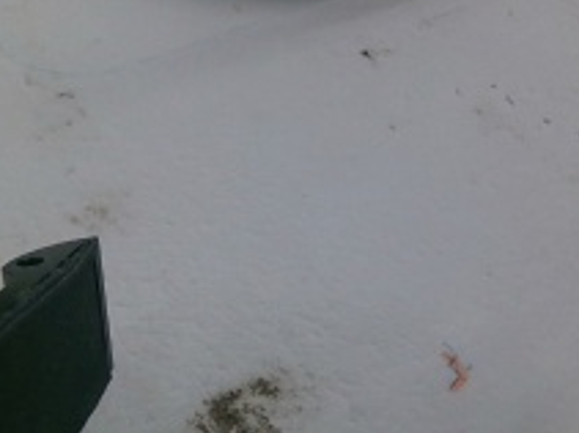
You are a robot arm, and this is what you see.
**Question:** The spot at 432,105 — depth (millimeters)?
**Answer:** ~227 mm

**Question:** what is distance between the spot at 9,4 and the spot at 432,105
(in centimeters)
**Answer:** ~16.8 cm

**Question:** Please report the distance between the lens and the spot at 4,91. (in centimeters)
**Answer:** ~20.4 cm

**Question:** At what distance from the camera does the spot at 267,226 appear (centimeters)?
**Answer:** ~17.8 cm

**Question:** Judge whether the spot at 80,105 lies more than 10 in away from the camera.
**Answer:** no

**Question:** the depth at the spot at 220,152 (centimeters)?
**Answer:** ~19.6 cm

